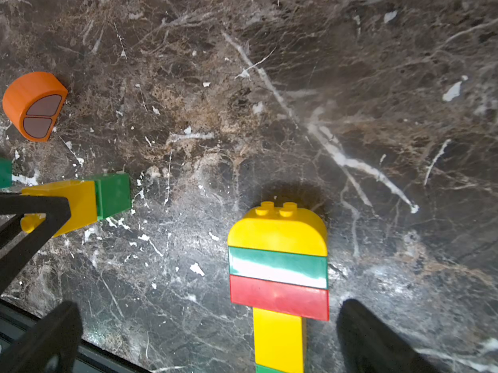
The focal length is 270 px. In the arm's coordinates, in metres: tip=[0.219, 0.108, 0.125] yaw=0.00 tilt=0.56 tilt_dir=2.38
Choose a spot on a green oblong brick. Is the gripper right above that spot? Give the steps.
Green oblong brick: pixel (291, 268)
Spot straight below the gripper: (267, 235)
Error right in the image ≈ 0.016 m
Error up in the image ≈ -0.018 m
Image right, in the arm's axes = (cos(yaw), sin(yaw)) = (cos(0.00), sin(0.00)) = (1.000, 0.000)
Image up, in the arm's axes = (-sin(yaw), cos(yaw)) = (0.000, 1.000)
Move = error right · image right + error up · image up = 0.016 · (1.000, 0.000) + (-0.018) · (0.000, 1.000) = (0.016, -0.018) m
New position = tip + move = (0.219, 0.108) + (0.016, -0.018) = (0.235, 0.090) m
Length of the move = √(0.016² + (-0.018)²) = 0.024 m
Lined up (within 0.02 m)? 0.024 ≥ 0.02, so no
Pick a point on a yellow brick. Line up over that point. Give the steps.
Yellow brick: pixel (278, 328)
Spot straight below the gripper: (267, 235)
Error right in the image ≈ 0.009 m
Error up in the image ≈ -0.059 m
Image right, in the arm's axes = (cos(yaw), sin(yaw)) = (cos(0.00), sin(0.00)) = (1.000, 0.000)
Image up, in the arm's axes = (-sin(yaw), cos(yaw)) = (0.000, 1.000)
Move = error right · image right + error up · image up = 0.009 · (1.000, 0.000) + (-0.059) · (0.000, 1.000) = (0.009, -0.059) m
New position = tip + move = (0.219, 0.108) + (0.009, -0.059) = (0.228, 0.049) m
Length of the move = √(0.009² + (-0.059)²) = 0.060 m
Lined up already (within 0.02 m)? 0.060 ≥ 0.02, so no
